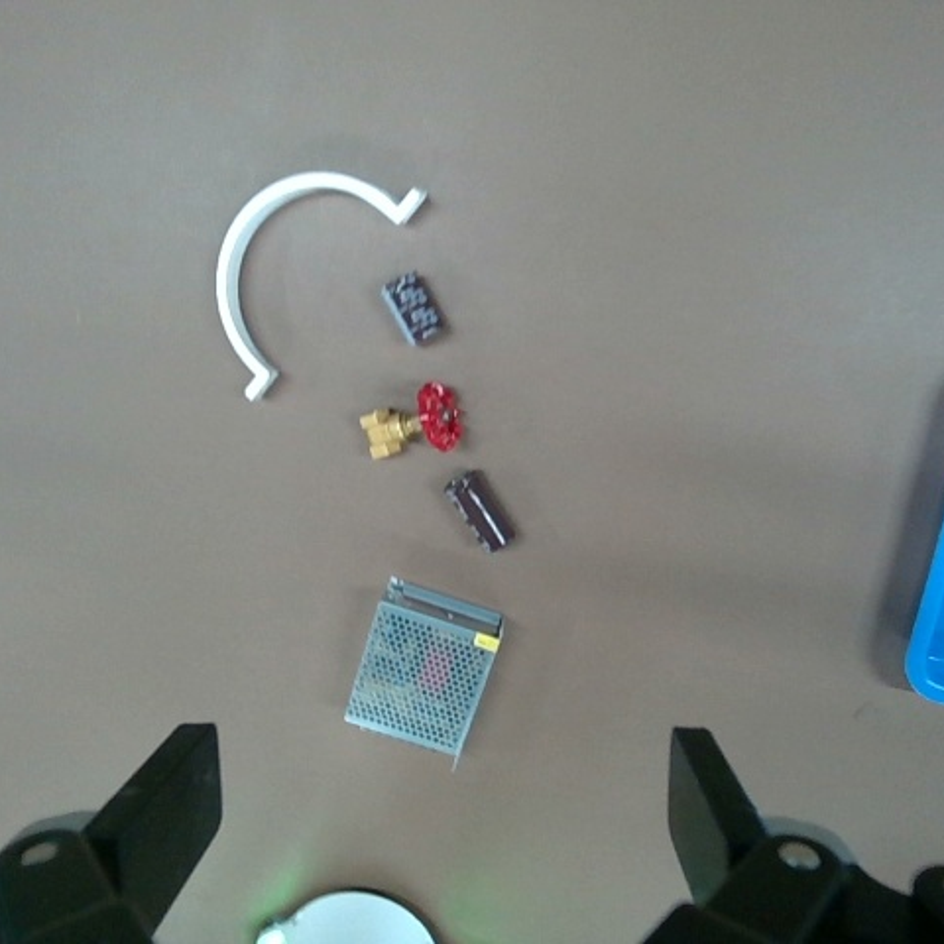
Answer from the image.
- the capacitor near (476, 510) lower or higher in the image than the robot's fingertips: higher
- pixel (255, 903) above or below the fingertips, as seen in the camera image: below
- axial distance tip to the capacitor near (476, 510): 42.1 cm
